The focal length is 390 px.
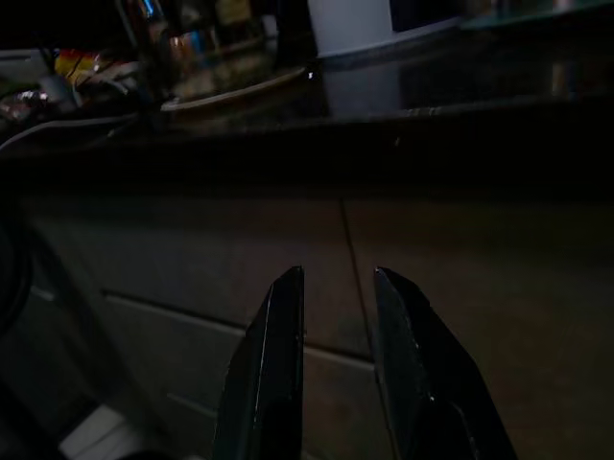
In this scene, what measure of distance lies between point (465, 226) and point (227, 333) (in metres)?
0.35

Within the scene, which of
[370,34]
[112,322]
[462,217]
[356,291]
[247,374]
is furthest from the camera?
[112,322]

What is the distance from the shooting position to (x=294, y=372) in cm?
7.1

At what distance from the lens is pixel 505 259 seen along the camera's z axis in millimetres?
254

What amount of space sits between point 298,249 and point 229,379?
10.94 inches

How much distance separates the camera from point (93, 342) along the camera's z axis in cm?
83.5

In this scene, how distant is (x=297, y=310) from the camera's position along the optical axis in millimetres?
87

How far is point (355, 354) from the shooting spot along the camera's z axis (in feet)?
1.26

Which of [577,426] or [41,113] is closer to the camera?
[577,426]

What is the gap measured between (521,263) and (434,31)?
417 mm

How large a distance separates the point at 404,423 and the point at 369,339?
0.30 meters

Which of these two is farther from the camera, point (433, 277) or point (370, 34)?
point (370, 34)

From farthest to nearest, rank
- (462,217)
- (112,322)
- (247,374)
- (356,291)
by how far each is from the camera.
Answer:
1. (112,322)
2. (356,291)
3. (462,217)
4. (247,374)

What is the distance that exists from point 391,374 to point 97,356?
0.97m

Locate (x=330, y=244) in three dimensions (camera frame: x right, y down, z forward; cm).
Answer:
(1.8, 1.9, 33.1)

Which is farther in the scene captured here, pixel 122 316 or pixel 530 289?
pixel 122 316

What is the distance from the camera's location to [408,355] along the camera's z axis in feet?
0.26

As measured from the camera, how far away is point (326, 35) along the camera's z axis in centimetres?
58.3

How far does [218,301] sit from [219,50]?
0.29 metres

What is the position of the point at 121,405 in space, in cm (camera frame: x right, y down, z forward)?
(-49.3, 48.1, 100.4)

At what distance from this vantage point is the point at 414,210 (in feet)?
0.89

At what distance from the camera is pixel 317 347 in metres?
0.41

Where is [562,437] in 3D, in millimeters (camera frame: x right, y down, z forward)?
(202, 172, 308)
